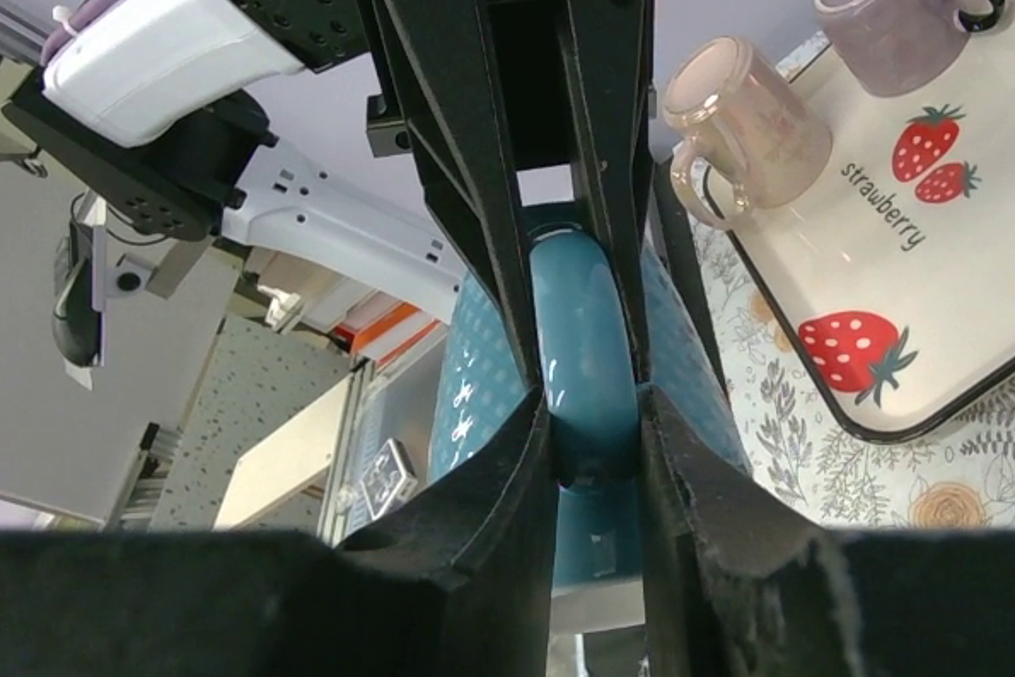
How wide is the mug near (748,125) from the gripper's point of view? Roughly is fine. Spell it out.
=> Thirteen centimetres.
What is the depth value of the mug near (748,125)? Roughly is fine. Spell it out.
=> Fifty-four centimetres.
